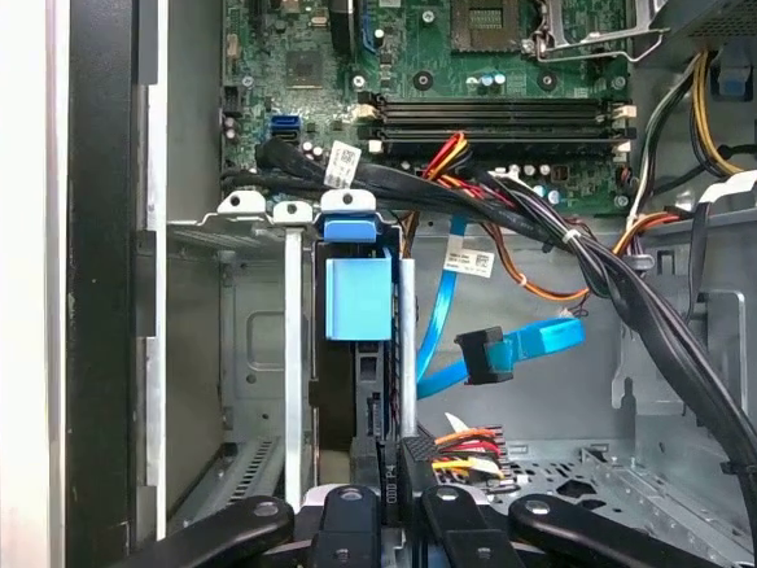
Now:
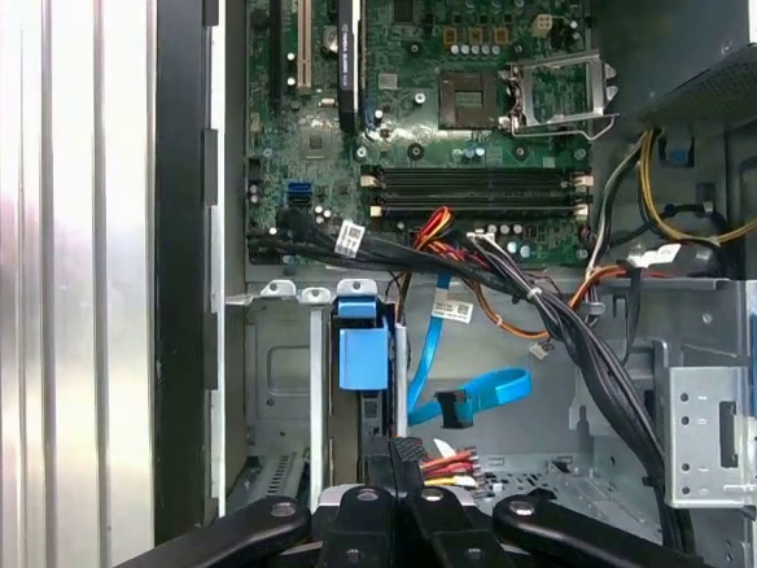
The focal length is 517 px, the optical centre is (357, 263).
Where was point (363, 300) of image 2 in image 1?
[357, 217]
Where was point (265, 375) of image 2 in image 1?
[244, 346]
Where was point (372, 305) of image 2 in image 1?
[370, 224]
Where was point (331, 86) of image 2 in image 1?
[322, 3]
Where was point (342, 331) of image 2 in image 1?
[330, 261]
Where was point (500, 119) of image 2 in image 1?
[524, 42]
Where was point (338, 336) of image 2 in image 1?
[325, 268]
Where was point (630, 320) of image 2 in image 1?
[693, 268]
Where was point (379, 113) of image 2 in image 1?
[379, 33]
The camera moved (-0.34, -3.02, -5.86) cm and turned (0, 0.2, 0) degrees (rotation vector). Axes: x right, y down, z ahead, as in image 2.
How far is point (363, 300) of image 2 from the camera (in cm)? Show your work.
Match in image 1: (357, 217)
Lens distortion: small
With the camera's turn undone = (357, 217) rotated by (0, -0.2, 0) degrees = (355, 217)
Shift in y = 217 - 300 = -83 px
Pixels from centre = 217 - 263 = -46 px
Depth = (focal length * move down - pixels from centre * move ahead) / shift = (517 * (-3.02) - (-46) * (-5.86)) / (-83) = (-1561.34 - 269.56) / (-83) = -1830.9 / (-83) = 22.1 cm
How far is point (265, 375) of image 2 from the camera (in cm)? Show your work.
Match in image 1: (244, 346)
Lens distortion: small
With the camera's turn undone = (244, 346) rotated by (0, -0.2, 0) degrees = (242, 346)
Shift in y = 346 - 375 = -29 px
Pixels from centre = 346 - 263 = 83 px
Depth = (focal length * move down - pixels from centre * move ahead) / shift = (517 * (-3.02) - 83 * (-5.86)) / (-29) = (-1561.34 - (-486.38)) / (-29) = -1074.96 / (-29) = 37.1 cm
